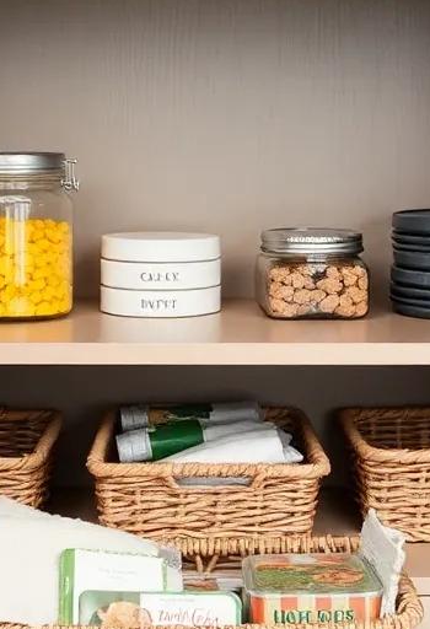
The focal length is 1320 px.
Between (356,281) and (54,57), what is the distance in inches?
20.5

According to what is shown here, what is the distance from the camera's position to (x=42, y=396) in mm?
1826

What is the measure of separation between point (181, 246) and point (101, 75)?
332mm

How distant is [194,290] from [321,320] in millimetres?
160

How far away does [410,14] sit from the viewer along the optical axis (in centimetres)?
179

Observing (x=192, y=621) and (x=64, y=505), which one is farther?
(x=64, y=505)

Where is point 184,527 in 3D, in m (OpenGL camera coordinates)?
(-0.03, -0.24, -1.51)

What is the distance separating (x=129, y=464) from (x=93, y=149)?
1.64 ft

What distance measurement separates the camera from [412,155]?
5.94 feet

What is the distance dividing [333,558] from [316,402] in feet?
1.47

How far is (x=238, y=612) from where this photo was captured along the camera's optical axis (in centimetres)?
130

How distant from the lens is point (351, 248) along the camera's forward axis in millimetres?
1641

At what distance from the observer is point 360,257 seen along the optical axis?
1745 millimetres

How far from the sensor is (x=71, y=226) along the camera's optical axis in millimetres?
1681

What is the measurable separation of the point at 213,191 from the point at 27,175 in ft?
1.13

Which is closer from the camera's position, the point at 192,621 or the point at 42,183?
the point at 192,621

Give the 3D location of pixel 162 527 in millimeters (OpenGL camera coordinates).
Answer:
(-59, -235, -1510)

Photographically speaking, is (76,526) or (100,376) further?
(100,376)

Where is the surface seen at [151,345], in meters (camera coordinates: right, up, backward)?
(-0.07, -0.03, -1.44)

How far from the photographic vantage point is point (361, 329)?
1.56m

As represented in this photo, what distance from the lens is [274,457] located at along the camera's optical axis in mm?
1550
